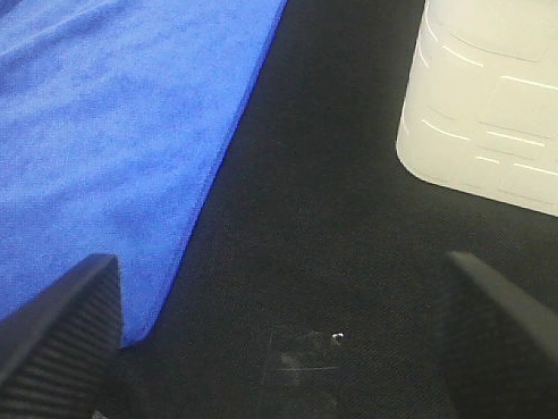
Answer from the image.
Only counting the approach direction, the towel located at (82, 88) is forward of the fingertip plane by 14.2 in.
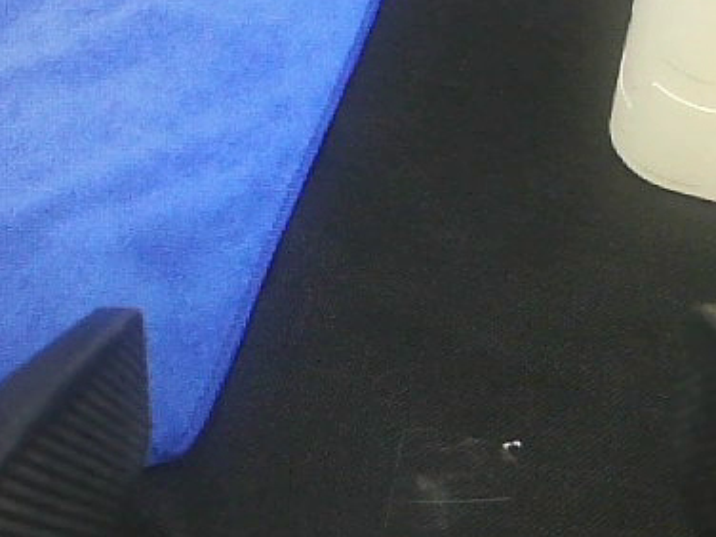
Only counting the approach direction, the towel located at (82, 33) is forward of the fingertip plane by 14.2 in.
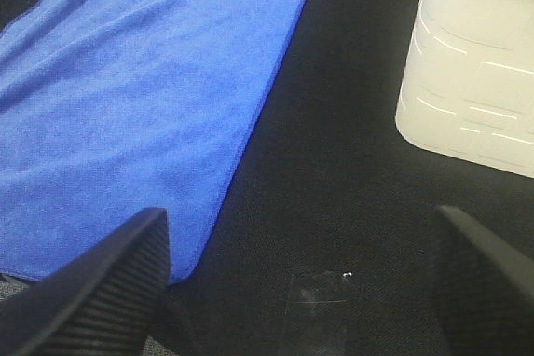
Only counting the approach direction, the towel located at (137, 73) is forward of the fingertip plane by 14.1 in.
